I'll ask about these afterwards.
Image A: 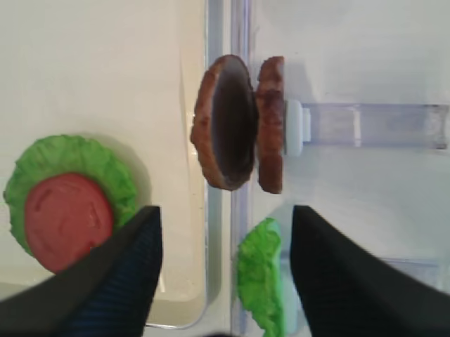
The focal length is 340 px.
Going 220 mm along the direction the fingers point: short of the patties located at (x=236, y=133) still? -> no
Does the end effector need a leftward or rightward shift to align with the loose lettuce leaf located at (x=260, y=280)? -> right
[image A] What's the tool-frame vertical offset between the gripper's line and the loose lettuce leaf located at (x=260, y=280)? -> 132 mm down
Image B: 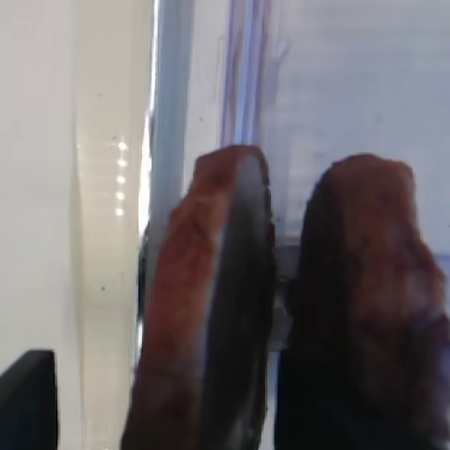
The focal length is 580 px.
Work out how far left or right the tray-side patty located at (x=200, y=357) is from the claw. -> 6 mm right
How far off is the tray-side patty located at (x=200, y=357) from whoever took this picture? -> roughly 99 mm
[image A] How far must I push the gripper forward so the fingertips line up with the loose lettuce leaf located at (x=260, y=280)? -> roughly 124 mm
